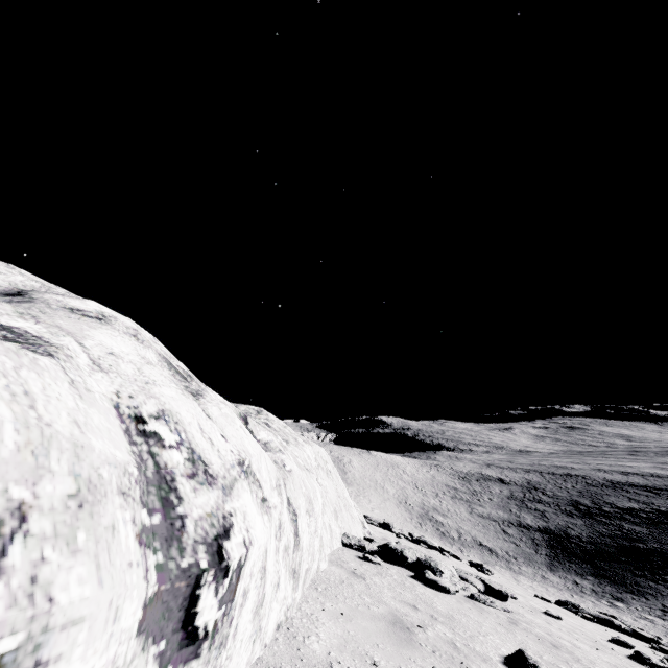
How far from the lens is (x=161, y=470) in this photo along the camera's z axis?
2564 mm

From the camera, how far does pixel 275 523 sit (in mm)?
3705

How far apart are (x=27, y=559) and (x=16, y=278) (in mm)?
3972

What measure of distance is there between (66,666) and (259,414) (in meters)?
8.31

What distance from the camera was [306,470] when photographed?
6.71m

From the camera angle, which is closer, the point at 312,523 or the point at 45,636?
the point at 45,636

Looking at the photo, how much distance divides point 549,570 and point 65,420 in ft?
214

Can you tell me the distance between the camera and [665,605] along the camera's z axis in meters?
36.8

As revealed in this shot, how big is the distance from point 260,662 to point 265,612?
40 cm

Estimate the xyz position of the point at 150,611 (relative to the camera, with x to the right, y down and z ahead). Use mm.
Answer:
(-1132, 1713, 2064)

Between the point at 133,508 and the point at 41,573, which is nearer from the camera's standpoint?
the point at 41,573

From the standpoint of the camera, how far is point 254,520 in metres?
3.09

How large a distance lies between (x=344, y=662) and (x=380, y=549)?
874 cm

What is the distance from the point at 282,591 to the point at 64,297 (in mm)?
4227

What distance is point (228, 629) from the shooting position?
2.62 metres

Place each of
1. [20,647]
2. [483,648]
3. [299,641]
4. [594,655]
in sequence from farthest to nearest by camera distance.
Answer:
[594,655]
[483,648]
[299,641]
[20,647]

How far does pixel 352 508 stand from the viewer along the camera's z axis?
45.1 ft

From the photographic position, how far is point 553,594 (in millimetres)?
38281

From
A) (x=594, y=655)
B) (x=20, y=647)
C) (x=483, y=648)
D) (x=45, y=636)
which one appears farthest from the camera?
(x=594, y=655)

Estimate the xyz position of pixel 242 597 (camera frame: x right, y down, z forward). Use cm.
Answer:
(-77, 221, 280)

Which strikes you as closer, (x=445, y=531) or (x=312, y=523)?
(x=312, y=523)

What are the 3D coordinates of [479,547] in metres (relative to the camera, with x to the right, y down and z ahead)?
(23.00, 33.71, 52.75)

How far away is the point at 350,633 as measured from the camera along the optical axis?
4.32 meters
